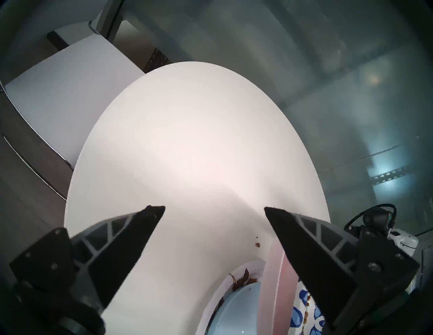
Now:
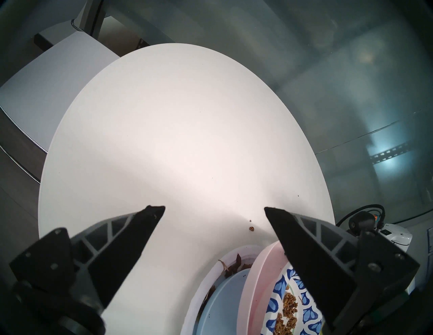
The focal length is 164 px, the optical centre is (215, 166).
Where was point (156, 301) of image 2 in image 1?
[170, 311]
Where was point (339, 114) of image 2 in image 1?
[342, 135]
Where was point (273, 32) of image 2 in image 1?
[284, 53]
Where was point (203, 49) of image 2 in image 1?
[220, 67]
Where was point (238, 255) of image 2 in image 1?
[246, 269]
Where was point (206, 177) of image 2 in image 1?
[219, 192]
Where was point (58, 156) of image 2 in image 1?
[84, 166]
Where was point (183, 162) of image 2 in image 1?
[199, 177]
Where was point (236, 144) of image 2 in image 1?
[246, 161]
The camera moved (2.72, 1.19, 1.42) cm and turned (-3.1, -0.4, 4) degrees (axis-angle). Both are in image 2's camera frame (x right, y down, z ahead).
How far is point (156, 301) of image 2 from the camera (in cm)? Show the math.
In image 1: (170, 311)
Lens distortion: too large to triangulate
Depth ≈ 16.7 cm
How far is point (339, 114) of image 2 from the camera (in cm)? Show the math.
In image 1: (342, 135)
Lens distortion: too large to triangulate
Depth ≈ 72.5 cm
